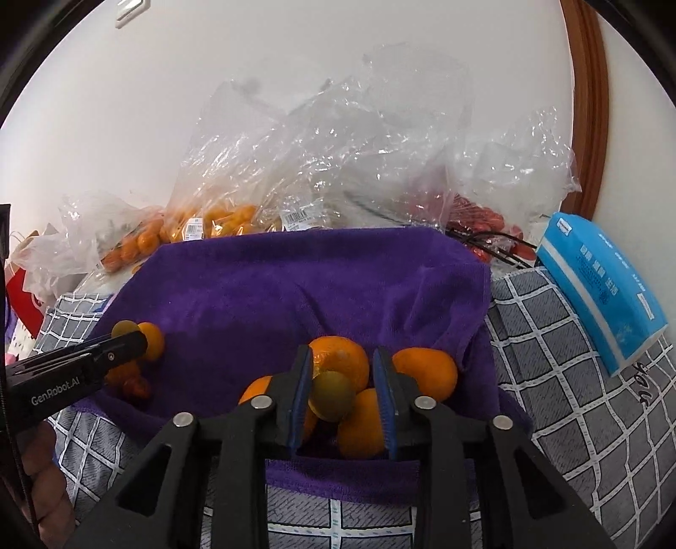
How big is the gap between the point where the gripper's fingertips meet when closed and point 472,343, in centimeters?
7.2

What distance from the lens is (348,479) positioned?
0.300 ft

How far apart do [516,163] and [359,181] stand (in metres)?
0.222

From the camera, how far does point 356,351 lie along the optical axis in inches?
5.56

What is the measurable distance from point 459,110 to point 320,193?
0.522 ft

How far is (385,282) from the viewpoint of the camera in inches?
9.05

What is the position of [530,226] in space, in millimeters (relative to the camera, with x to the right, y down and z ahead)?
(246, -80, 273)

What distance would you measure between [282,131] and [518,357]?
349 mm

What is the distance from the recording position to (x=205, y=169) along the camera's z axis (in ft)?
0.965

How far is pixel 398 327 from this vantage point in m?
0.184

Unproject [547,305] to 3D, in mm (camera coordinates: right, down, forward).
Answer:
(179, 16, 177)

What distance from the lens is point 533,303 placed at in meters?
0.185

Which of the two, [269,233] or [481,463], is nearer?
[481,463]

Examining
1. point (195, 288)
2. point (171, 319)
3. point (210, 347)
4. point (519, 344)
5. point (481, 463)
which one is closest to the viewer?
point (481, 463)

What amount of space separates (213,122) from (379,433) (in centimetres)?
35.6

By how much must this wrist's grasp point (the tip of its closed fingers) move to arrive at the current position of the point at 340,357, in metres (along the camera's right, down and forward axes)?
(-0.003, 0.001, 0.006)

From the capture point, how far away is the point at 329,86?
28.4 cm

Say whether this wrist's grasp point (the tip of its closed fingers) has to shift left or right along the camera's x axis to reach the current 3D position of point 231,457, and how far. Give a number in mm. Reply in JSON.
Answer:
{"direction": "left", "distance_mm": 30}

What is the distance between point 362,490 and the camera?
0.091m

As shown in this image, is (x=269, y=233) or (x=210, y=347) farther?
(x=269, y=233)

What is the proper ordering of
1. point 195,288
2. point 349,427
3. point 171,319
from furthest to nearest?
point 195,288 > point 171,319 > point 349,427

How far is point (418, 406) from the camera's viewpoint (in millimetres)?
75

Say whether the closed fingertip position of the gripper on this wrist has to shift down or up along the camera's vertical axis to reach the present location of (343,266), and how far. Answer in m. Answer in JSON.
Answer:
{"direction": "up", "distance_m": 0.057}

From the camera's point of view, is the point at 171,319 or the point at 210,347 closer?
the point at 210,347

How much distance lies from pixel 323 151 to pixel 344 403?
9.36 inches

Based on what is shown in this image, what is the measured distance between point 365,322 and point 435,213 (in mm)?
139

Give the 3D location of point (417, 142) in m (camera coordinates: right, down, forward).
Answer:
(0.063, -0.125, 0.193)
